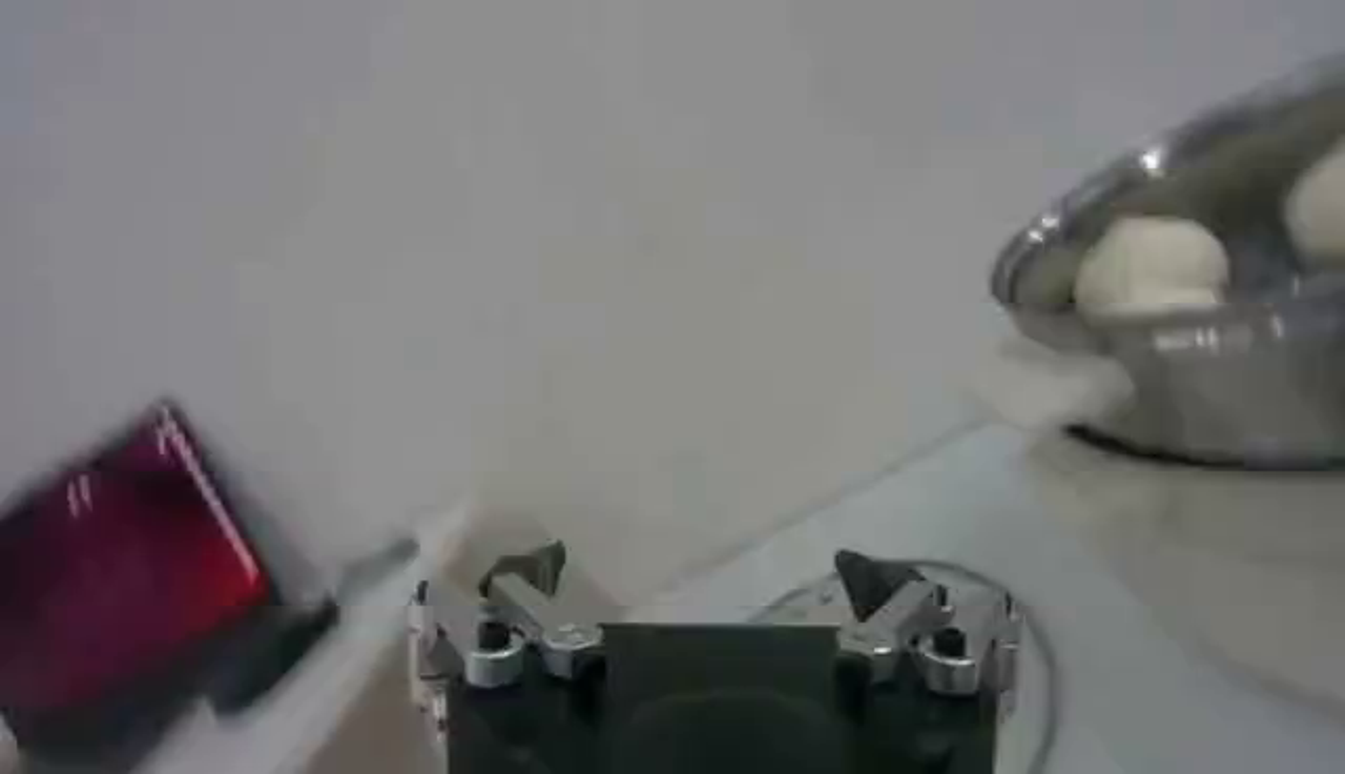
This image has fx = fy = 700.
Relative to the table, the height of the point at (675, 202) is 0.346 metres.
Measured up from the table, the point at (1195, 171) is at 0.192 metres.
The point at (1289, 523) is 0.119 metres above the table.
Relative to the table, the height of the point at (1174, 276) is 0.171 metres.
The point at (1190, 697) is 0.000 metres above the table.
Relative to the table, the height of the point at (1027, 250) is 0.213 metres.
